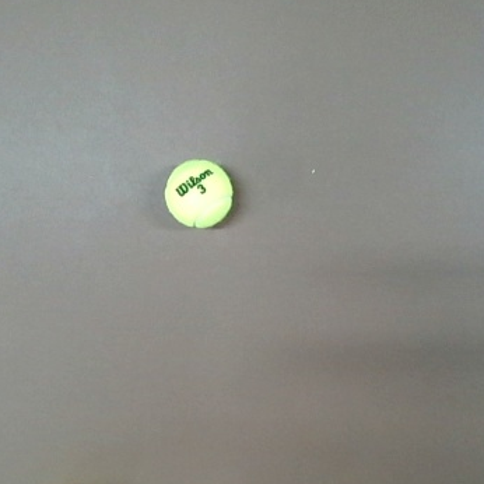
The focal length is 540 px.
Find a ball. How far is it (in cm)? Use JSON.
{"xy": [199, 188], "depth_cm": 52.8}
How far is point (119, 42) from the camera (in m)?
0.561
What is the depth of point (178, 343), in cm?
62.6
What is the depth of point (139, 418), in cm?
64.8
